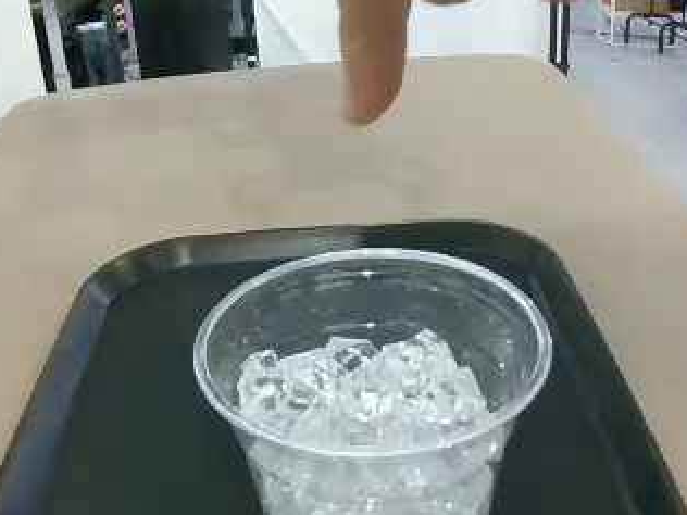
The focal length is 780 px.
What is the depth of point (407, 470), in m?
0.182
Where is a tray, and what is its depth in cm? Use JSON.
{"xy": [120, 483], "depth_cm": 31.2}
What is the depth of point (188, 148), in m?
0.620
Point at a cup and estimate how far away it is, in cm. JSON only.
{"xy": [372, 374], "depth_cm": 21.5}
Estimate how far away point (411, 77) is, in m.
0.749
